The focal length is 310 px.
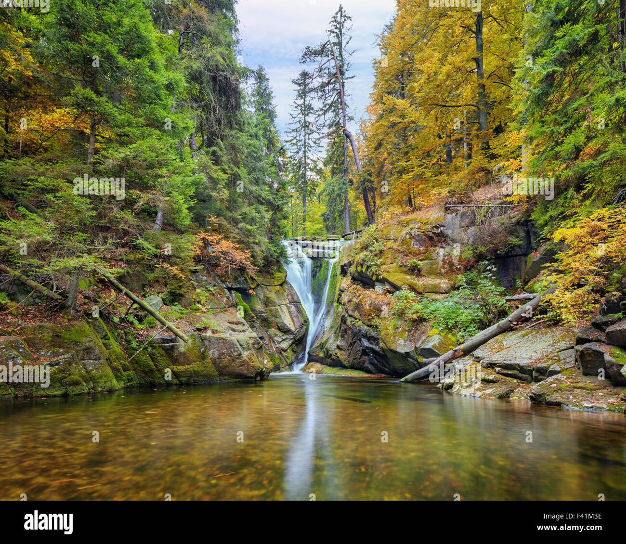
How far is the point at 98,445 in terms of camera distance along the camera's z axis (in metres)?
4.16

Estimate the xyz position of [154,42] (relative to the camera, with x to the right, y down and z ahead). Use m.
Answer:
(-4.40, -6.38, 8.62)

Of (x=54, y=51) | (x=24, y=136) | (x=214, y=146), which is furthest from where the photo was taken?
(x=214, y=146)

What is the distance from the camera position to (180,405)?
682 cm

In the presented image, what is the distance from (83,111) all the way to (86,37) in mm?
1696

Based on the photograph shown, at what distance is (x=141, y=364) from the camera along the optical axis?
9.15 m

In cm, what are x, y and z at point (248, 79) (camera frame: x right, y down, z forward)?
(-346, -1037, 1670)

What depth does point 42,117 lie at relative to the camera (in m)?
8.80

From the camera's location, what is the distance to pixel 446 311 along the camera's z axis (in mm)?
10336

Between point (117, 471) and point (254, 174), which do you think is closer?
point (117, 471)

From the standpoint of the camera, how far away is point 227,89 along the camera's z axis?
1564 cm

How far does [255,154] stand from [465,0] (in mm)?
11231

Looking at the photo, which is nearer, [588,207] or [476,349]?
[588,207]

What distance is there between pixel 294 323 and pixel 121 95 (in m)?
12.3

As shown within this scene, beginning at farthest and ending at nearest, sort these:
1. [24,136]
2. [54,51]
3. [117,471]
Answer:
[24,136] > [54,51] > [117,471]

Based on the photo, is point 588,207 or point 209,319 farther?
point 209,319

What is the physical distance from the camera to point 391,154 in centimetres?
1833

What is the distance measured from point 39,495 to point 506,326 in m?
9.46

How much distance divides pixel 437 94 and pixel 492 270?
27.1 feet

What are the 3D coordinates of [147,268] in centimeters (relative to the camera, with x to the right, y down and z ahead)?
(-602, -11, 1127)

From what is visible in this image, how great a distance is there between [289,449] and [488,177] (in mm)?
14444

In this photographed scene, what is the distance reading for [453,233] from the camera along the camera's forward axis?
1255 cm

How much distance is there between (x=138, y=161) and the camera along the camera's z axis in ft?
27.2
